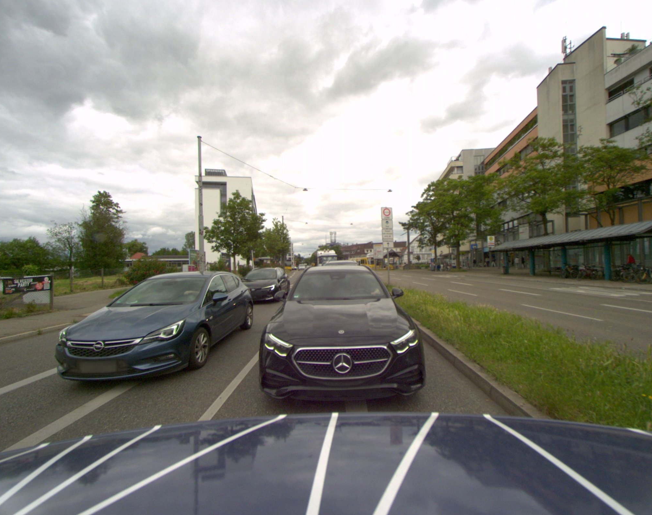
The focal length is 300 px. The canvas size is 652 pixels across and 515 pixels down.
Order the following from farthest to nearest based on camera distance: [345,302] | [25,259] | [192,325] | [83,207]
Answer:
[83,207] → [25,259] → [345,302] → [192,325]

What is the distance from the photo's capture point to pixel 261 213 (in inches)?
1198

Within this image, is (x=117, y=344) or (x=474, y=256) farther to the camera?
(x=474, y=256)

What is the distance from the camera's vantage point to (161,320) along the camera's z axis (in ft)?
14.4

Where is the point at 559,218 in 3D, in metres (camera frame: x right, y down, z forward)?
(28.17, -4.63, 34.65)

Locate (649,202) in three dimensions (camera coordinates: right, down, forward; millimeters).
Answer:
(28021, -4711, 24698)

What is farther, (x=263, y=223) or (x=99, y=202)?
(x=99, y=202)

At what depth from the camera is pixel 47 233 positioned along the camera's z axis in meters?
45.2

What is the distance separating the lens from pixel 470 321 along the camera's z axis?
5.83 metres

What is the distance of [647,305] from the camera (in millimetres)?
11192

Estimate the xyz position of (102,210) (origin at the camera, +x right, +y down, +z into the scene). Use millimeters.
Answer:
(-39140, -8179, 53565)

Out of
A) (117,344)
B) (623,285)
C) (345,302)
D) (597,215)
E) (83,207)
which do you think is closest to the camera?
(117,344)

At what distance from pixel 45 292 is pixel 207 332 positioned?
31.0 ft

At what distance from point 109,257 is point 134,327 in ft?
181

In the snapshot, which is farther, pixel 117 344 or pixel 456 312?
pixel 456 312

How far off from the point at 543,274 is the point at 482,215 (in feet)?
36.9

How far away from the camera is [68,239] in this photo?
44954 millimetres

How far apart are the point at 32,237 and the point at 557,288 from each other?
58967 mm

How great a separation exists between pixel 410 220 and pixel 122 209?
52823mm

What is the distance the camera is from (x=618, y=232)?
17.7 m

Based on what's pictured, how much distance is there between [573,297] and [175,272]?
797 inches

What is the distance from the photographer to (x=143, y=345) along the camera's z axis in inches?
149

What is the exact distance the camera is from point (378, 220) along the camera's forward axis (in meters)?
14.1
